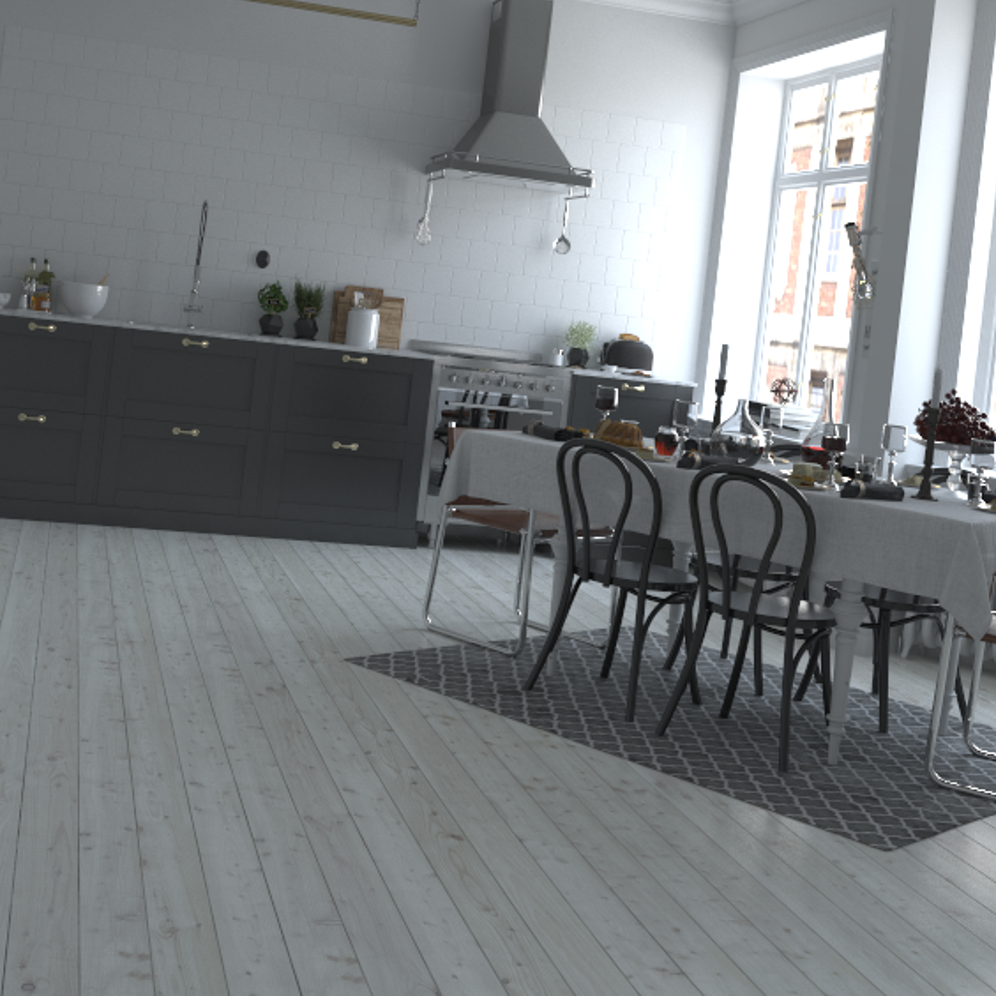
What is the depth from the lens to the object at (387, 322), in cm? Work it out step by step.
Edge pixels: (332, 313), (402, 322)
Actual size across the line of sight ≈ 40.0 cm
Size in pixels = √((402 − 332)² + (322 − 313)²) = 71 px
Focal length ≈ 1570 px
Distance = focal length × actual size ÷ size in pixels = 1570 × 40.0 ÷ 71 = 884.5 cm
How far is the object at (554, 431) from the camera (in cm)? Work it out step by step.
Edge pixels: (524, 425), (586, 437)
Actual size across the line of sight ≈ 23.9 cm
Size in pixels = √((586 − 524)² + (437 − 425)²) = 63 px
Distance = focal length × actual size ÷ size in pixels = 1570 × 23.9 ÷ 63 = 595.6 cm
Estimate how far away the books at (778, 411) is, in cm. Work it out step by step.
Edge pixels: (742, 400), (816, 410)
Actual size across the line of sight ≈ 39.8 cm
Size in pixels = √((816 − 742)² + (410 − 400)²) = 75 px
Distance = focal length × actual size ÷ size in pixels = 1570 × 39.8 ÷ 75 = 833.1 cm
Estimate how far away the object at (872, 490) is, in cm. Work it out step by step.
Edge pixels: (840, 488), (904, 491)
Actual size across the line of sight ≈ 20.1 cm
Size in pixels = √((904 − 840)² + (491 − 488)²) = 64 px
Distance = focal length × actual size ÷ size in pixels = 1570 × 20.1 ÷ 64 = 493.1 cm
